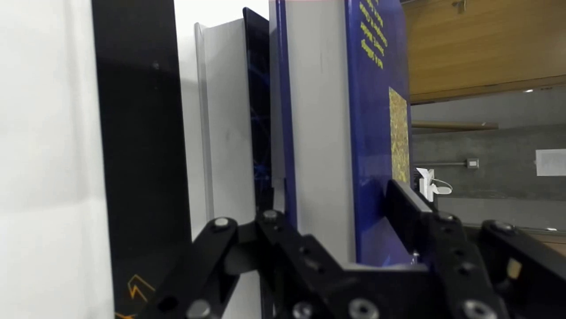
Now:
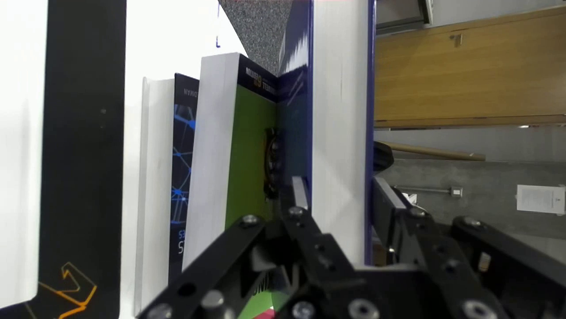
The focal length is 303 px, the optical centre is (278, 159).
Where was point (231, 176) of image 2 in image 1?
hidden
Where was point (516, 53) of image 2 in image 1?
[524, 14]
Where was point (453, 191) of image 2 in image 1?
[469, 163]
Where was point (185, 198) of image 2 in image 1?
[268, 177]
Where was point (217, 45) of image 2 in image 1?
out of view
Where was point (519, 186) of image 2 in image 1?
[537, 151]
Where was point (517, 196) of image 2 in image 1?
[536, 162]
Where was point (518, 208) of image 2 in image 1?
[538, 174]
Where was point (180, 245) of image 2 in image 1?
hidden
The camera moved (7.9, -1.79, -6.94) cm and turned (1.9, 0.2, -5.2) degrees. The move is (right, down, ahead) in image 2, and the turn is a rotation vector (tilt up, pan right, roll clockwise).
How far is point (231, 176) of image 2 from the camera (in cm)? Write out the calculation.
Match in image 1: hidden, so can't triangulate
Depth by eye ≈ 27.0 cm
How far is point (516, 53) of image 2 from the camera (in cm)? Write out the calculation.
Match in image 1: (524, 14)
Lens distortion: small
Without the rotation = (524, 14) rotated by (-1.9, -0.2, 5.2) degrees = (530, 49)
Shift in x = 530 - 516 = 14 px
Pixels from centre = 530 - 278 = 252 px
Depth = (focal length × move right - pixels from centre × move ahead) / shift = (303 × 7.9 - 252 × (-6.94)) / 14 = (2393.7 - (-1748.88)) / 14 = 4142.58 / 14 = 295.9 cm
